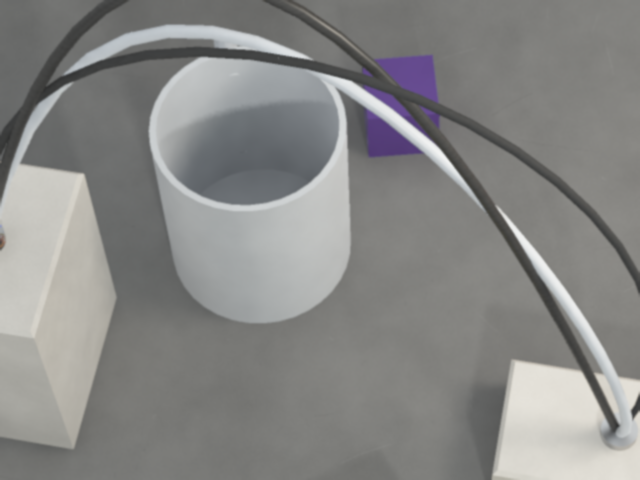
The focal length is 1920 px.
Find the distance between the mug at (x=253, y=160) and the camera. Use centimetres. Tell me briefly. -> Maybe 98.6 cm.
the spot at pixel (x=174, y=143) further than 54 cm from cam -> Yes
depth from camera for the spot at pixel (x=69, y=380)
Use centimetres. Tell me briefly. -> Around 89.2 cm.
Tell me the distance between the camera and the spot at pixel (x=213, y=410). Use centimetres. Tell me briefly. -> Depth: 93.1 cm.
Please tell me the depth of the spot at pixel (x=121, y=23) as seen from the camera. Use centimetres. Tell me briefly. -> Roughly 104.9 cm from the viewpoint.
